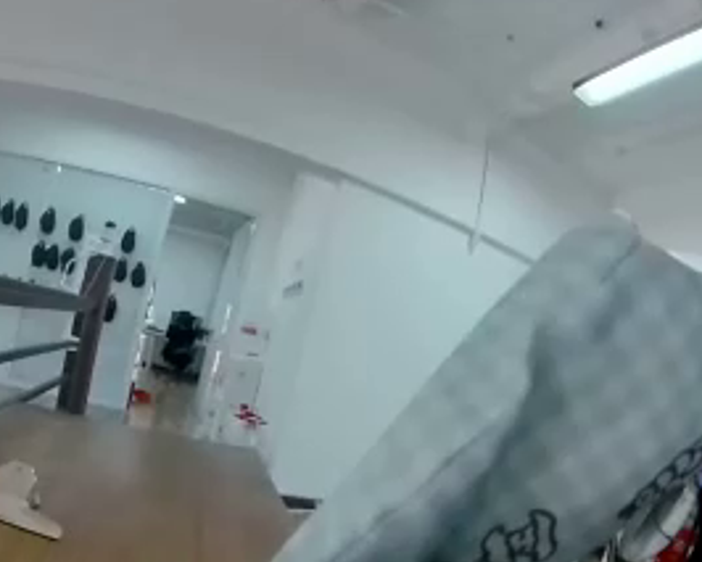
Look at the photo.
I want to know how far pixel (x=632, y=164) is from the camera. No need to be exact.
From the lens, pixel (x=632, y=164) is about 321 cm away.
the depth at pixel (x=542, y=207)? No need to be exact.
The depth of pixel (x=542, y=207) is 318 cm.
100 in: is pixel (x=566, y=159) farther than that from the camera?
Yes.
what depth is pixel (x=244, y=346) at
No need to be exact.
The distance between the lens and pixel (x=244, y=346) is 322 cm.
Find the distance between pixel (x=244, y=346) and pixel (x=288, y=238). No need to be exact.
Measured point to point, pixel (x=244, y=346) and pixel (x=288, y=238) are 109 cm apart.
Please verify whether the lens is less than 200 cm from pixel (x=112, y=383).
No.
